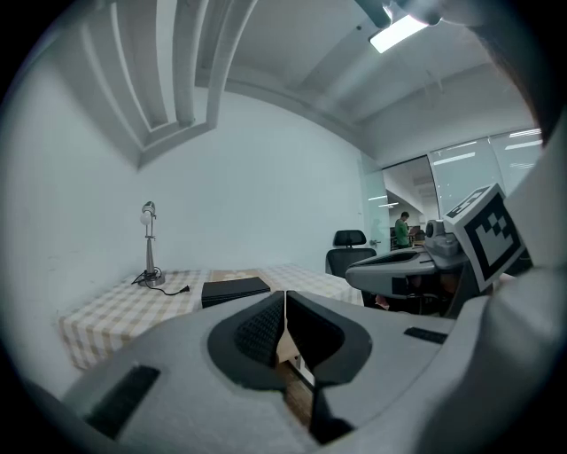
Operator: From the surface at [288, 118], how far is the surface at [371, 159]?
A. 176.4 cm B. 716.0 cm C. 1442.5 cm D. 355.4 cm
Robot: A
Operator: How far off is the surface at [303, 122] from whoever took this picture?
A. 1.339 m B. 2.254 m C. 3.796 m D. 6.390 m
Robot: A
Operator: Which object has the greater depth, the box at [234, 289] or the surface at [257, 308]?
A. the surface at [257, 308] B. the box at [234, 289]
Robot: B
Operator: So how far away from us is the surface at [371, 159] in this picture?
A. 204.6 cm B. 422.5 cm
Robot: A
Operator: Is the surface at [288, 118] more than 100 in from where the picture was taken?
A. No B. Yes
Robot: A
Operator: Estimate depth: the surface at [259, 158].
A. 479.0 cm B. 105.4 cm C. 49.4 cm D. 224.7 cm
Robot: B
